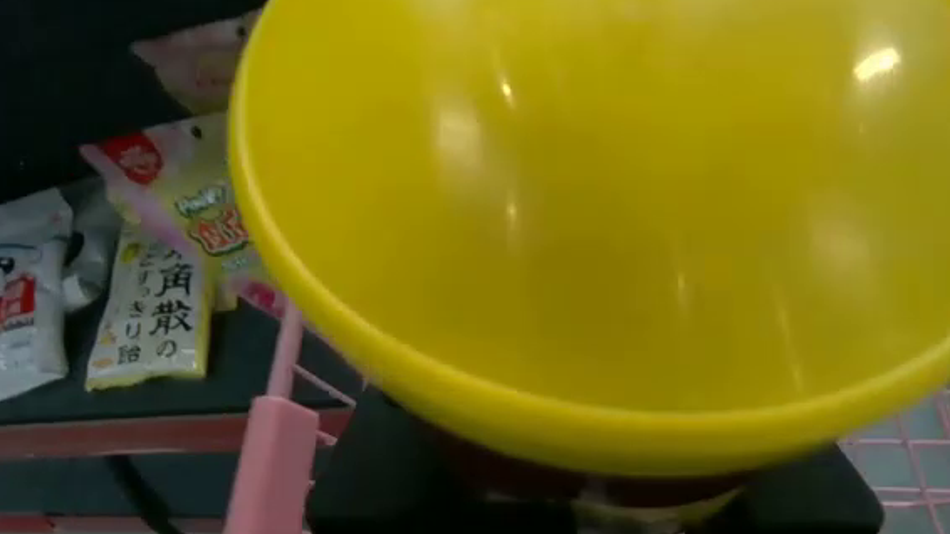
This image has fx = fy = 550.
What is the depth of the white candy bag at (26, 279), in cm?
57.8
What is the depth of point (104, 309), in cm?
56.7
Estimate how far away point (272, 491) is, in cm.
19.5
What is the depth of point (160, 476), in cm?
90.8
